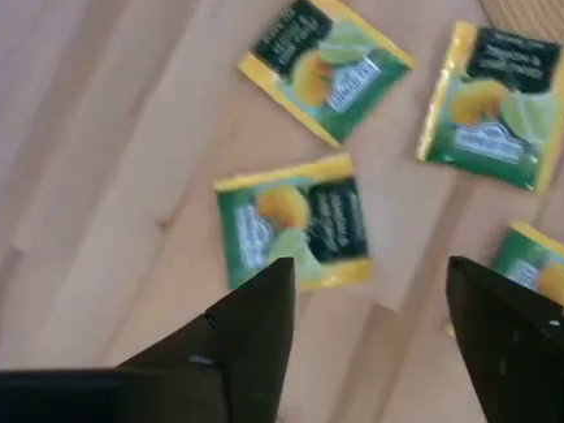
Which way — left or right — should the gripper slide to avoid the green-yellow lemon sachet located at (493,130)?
left
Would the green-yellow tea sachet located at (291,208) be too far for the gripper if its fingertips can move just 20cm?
no
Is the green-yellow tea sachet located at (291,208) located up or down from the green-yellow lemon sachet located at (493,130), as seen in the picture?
down
